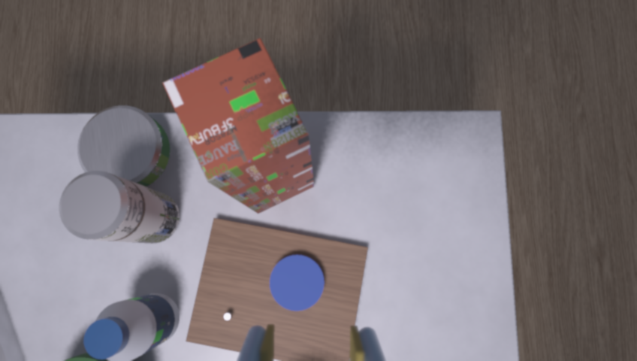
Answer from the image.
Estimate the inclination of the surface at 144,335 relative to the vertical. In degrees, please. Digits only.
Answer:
29
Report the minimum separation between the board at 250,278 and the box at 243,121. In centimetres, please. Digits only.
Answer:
1.3
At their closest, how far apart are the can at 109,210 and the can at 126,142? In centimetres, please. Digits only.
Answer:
0.7
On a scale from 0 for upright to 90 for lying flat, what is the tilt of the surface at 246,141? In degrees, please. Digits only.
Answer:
90
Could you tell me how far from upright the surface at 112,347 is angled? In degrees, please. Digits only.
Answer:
90
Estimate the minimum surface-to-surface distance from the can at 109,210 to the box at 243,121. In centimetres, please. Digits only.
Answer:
7.2
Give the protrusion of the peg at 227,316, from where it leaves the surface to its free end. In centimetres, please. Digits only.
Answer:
1.1
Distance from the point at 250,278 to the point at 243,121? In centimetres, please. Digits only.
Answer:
22.7
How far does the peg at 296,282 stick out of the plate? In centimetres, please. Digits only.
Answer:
1.3
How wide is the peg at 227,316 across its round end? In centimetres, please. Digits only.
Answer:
0.7
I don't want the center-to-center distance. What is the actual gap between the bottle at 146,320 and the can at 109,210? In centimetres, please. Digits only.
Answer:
5.0
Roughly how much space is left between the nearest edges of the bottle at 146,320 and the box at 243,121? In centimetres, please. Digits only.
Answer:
12.3
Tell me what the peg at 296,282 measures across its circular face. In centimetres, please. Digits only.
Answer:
5.3
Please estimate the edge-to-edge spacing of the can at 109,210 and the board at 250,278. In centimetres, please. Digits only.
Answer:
3.6
